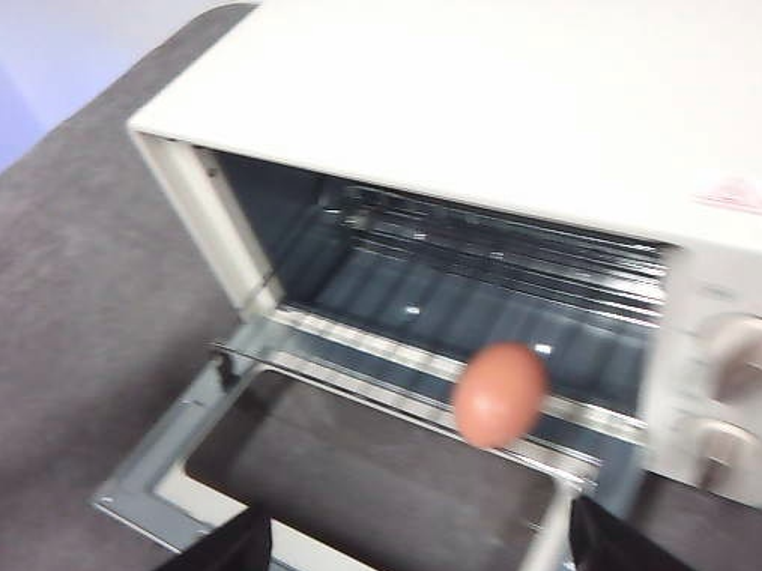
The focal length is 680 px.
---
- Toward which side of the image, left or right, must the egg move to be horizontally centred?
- Left.
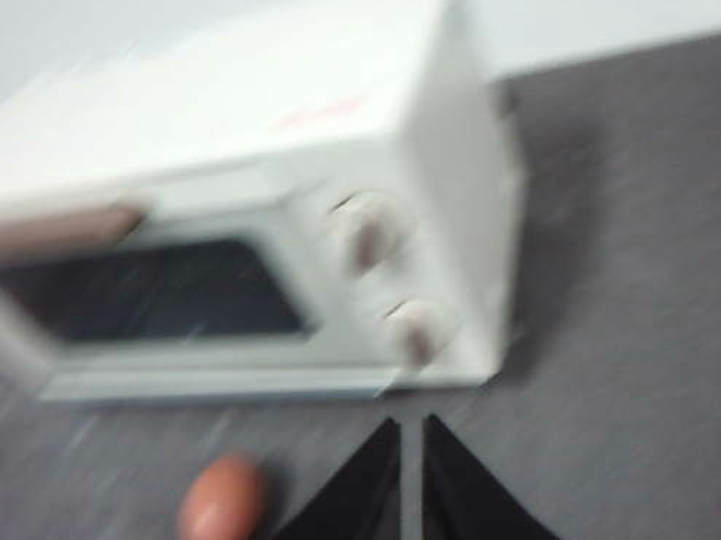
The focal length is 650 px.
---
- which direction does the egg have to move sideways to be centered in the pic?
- Right.
